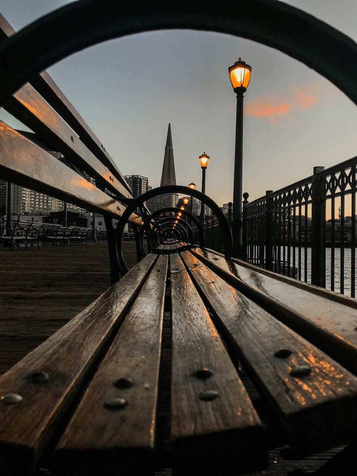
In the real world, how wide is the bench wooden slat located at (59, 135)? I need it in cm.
My estimate is 10 cm.
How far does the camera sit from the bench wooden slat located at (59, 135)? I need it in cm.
Around 169 cm.
